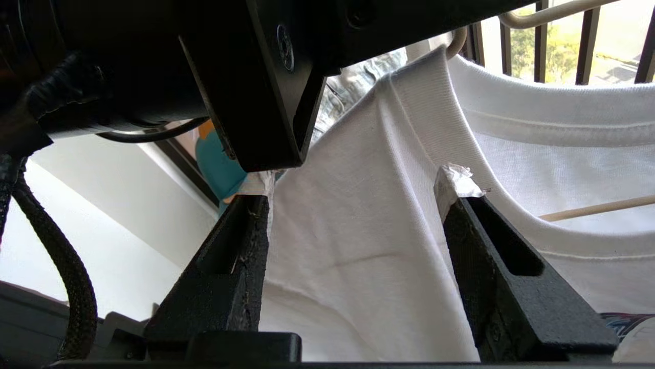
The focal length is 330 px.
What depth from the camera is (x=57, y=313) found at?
307 mm

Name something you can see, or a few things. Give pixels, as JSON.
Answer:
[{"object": "garment", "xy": [357, 267]}]

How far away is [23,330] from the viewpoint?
0.28 m
